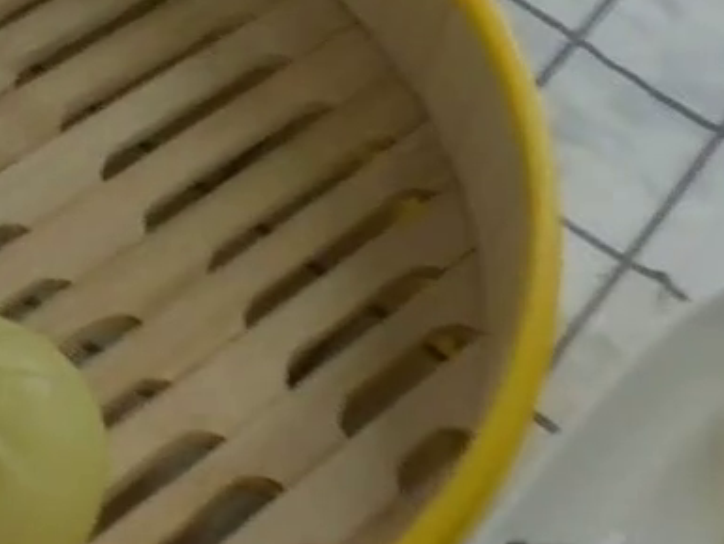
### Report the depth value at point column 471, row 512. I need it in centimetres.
27.4 cm

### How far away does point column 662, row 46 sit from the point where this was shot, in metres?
0.426 m

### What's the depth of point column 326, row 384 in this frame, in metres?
0.315 m

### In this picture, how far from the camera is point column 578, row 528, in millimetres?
330 mm

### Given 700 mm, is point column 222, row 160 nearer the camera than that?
yes

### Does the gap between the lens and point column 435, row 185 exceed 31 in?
no

